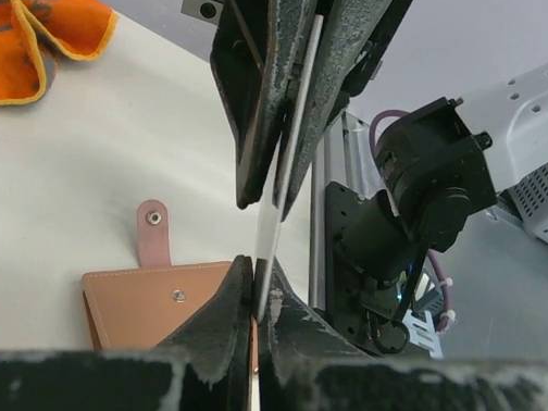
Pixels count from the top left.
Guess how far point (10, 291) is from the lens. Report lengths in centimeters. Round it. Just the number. 24
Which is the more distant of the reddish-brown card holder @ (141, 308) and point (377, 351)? point (377, 351)
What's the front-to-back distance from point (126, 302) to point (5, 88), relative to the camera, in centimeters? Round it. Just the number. 8
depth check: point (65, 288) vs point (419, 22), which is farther point (419, 22)
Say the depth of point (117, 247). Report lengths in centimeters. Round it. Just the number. 30
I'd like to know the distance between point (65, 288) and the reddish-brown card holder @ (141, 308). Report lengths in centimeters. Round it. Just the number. 5
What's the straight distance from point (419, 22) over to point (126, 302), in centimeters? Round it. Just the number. 51
